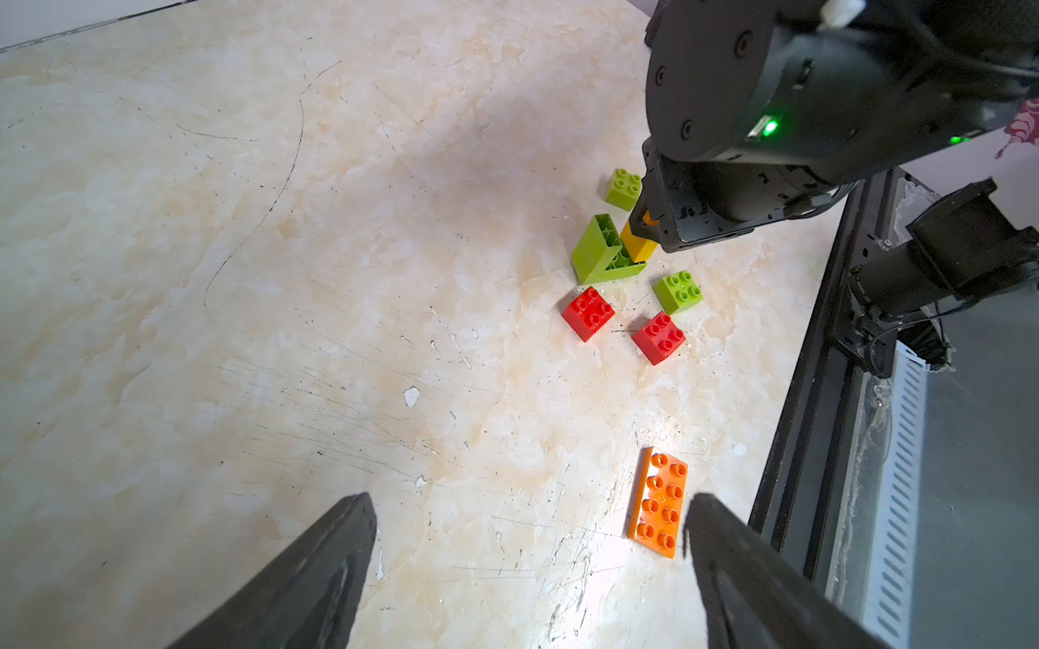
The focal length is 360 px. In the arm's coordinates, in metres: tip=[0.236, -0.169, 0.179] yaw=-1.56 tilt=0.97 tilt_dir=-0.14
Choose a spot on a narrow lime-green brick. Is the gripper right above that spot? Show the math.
Narrow lime-green brick: at (676, 289)
Spot straight below the gripper: (471, 516)
Gap right in the image ≈ 0.180 m
Gap up in the image ≈ 0.175 m
Image right, in the arm's axes = (cos(yaw), sin(yaw)) = (cos(-1.56), sin(-1.56)) = (0.011, -1.000)
Image up, in the arm's axes = (-sin(yaw), cos(yaw)) = (1.000, 0.011)
Move = gap right · image right + gap up · image up = 0.180 · (0.011, -1.000) + 0.175 · (1.000, 0.011) = (0.177, -0.178) m
Goal = tip + move = (0.236, -0.169) + (0.177, -0.178) = (0.413, -0.347) m
Distance to move = √(0.177² + (-0.178)²) = 0.251 m
Lined up (within 0.02 m)? 0.251 ≥ 0.02, so no
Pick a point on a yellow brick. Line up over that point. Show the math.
Yellow brick: at (640, 246)
Spot straight below the gripper: (471, 516)
Gap right in the image ≈ 0.131 m
Gap up in the image ≈ 0.194 m
Image right, in the arm's axes = (cos(yaw), sin(yaw)) = (cos(-1.56), sin(-1.56)) = (0.011, -1.000)
Image up, in the arm's axes = (-sin(yaw), cos(yaw)) = (1.000, 0.011)
Move = gap right · image right + gap up · image up = 0.131 · (0.011, -1.000) + 0.194 · (1.000, 0.011) = (0.195, -0.129) m
Goal = tip + move = (0.236, -0.169) + (0.195, -0.129) = (0.431, -0.298) m
Distance to move = √(0.195² + (-0.129)²) = 0.234 m
Lined up already (within 0.02 m)? 0.234 ≥ 0.02, so no
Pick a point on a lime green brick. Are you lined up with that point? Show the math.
Lime green brick: at (600, 258)
Spot straight below the gripper: (471, 516)
Gap right in the image ≈ 0.093 m
Gap up in the image ≈ 0.177 m
Image right, in the arm's axes = (cos(yaw), sin(yaw)) = (cos(-1.56), sin(-1.56)) = (0.011, -1.000)
Image up, in the arm's axes = (-sin(yaw), cos(yaw)) = (1.000, 0.011)
Move = gap right · image right + gap up · image up = 0.093 · (0.011, -1.000) + 0.177 · (1.000, 0.011) = (0.178, -0.091) m
Goal = tip + move = (0.236, -0.169) + (0.178, -0.091) = (0.414, -0.260) m
Distance to move = √(0.178² + (-0.091)²) = 0.200 m
Lined up (within 0.02 m)? 0.200 ≥ 0.02, so no
